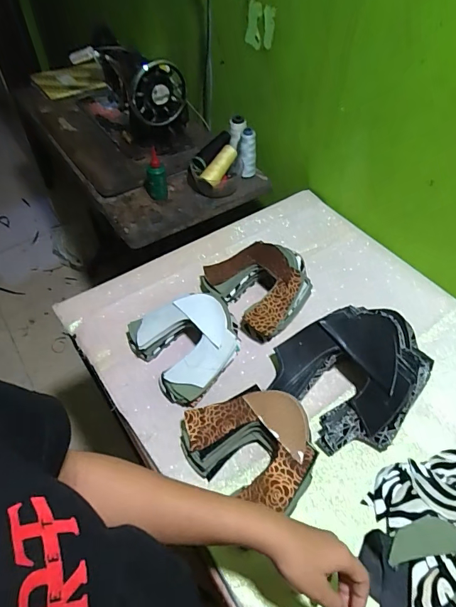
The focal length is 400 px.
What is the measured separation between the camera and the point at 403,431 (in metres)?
0.58

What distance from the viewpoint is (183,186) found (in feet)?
3.15

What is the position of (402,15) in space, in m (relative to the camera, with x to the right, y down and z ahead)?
(0.265, -0.437, 0.615)

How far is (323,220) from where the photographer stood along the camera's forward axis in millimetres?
875

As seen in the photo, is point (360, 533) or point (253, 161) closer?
point (360, 533)

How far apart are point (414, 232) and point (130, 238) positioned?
57.0cm

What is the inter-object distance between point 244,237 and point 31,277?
1.25 meters

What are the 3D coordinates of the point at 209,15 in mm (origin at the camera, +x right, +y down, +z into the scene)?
(-40, -621, 872)

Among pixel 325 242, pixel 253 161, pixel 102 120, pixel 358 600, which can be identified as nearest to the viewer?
pixel 358 600

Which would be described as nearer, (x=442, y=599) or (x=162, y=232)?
(x=442, y=599)

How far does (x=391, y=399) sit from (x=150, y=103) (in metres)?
0.76

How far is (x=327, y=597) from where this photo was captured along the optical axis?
0.37 m

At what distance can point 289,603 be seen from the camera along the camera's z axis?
46.2 cm

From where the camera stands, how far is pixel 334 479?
547mm

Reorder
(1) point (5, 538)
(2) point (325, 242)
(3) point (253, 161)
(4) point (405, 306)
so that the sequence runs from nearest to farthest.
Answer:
(1) point (5, 538) < (4) point (405, 306) < (2) point (325, 242) < (3) point (253, 161)

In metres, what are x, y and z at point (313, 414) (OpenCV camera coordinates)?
(0.128, 0.168, 0.610)

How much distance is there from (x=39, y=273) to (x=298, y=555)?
5.471ft

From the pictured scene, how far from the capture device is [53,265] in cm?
175.7

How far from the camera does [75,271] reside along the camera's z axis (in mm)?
1766

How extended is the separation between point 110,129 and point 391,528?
3.392 feet

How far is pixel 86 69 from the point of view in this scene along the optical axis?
1.15 metres

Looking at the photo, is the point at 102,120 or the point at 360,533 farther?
the point at 102,120

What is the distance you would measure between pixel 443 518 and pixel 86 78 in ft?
4.38
